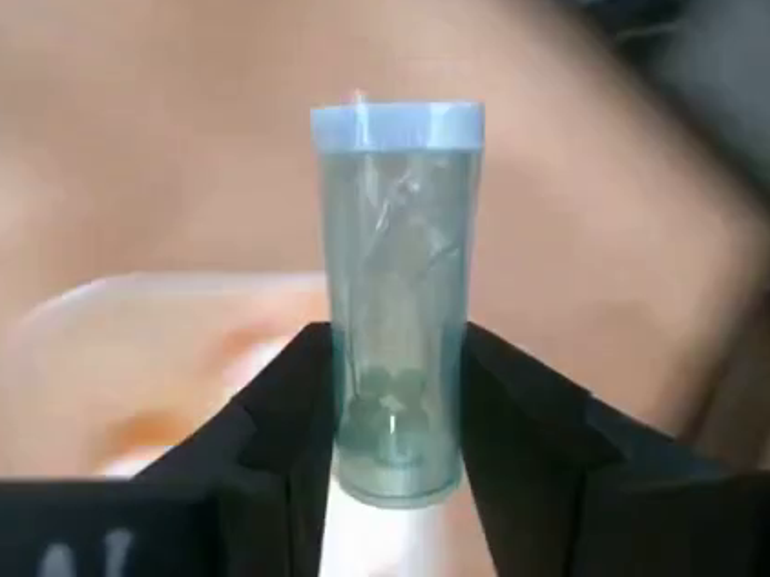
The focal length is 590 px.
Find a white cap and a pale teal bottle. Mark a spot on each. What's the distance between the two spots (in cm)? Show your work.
White cap: pixel (365, 126), depth ≈ 8.2 cm
Pale teal bottle: pixel (398, 148), depth ≈ 8.1 cm
Difference across the image ≈ 0.5 cm
Depth difference = 8.2 - 8.1 = 0.1 cm
Total distance = sqrt(difference across the image^2 + depth difference^2) = sqrt(0.5^2 + 0.1^2) = 0.5 cm
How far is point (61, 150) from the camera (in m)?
0.262
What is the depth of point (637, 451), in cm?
6.3
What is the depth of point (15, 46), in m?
0.256
